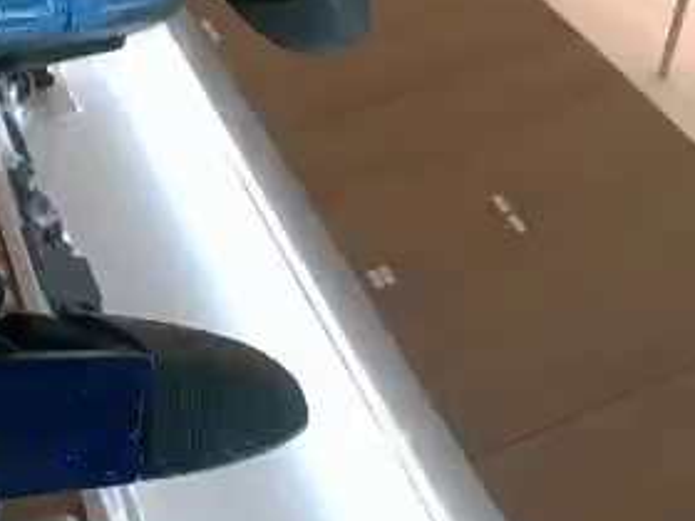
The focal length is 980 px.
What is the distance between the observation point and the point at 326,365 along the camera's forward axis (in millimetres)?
2382

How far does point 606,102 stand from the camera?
2410mm

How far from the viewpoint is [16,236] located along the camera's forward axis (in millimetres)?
2395

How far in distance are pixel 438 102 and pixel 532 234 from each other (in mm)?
466

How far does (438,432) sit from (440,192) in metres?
0.596

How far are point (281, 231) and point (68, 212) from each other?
769 mm

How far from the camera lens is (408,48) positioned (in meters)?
2.611

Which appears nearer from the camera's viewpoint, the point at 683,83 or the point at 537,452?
the point at 537,452

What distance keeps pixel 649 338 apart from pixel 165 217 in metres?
1.362

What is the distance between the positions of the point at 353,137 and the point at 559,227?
21.55 inches

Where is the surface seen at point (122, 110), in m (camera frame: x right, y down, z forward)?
(-0.730, -0.489, 3.093)

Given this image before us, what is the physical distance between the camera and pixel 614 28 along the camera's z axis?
10.368 ft

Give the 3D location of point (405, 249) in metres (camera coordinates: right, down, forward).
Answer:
(0.122, -0.027, 2.211)

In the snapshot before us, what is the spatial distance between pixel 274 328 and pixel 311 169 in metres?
0.415

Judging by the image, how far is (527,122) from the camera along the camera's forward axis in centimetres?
239.8

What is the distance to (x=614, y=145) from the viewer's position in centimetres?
232.9

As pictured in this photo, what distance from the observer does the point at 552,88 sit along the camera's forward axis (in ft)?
8.088

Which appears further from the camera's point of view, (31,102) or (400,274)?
(31,102)

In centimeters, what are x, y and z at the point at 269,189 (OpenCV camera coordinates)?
(-20.3, -18.2, 249.4)

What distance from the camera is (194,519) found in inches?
85.95
